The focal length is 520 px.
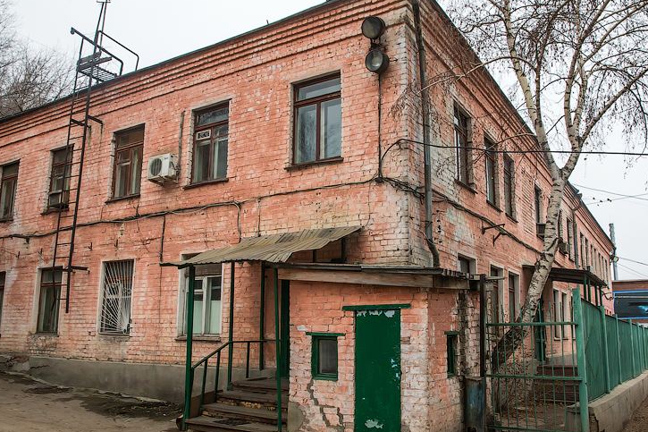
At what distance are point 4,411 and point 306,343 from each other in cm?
532

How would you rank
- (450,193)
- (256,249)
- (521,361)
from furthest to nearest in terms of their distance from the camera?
(521,361), (450,193), (256,249)

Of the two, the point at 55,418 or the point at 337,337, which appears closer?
the point at 337,337

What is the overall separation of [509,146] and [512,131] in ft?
1.94

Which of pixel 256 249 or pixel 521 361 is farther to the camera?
pixel 521 361

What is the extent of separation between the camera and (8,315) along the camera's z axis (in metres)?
12.2

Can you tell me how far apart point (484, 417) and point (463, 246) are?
11.2 feet

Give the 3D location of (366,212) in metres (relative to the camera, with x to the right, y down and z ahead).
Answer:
(0.64, -0.05, 7.74)

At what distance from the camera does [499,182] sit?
12.0 m

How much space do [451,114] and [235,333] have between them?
5.47 m

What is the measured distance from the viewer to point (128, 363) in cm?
990

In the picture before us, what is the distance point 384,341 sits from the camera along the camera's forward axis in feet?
20.0

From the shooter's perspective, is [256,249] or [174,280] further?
[174,280]

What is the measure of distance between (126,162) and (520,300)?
10.1 metres

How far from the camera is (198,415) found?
7530 millimetres

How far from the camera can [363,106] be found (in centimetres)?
816

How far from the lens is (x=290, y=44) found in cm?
916

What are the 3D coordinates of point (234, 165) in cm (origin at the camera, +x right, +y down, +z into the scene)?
(-162, -92, 940)

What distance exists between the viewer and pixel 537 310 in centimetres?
831

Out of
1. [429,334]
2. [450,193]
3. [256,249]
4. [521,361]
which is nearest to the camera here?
[429,334]

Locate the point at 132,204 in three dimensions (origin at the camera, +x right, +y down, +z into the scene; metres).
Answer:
(-3.99, -0.24, 10.71)

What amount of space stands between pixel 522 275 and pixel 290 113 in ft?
25.3

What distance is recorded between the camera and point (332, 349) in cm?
646
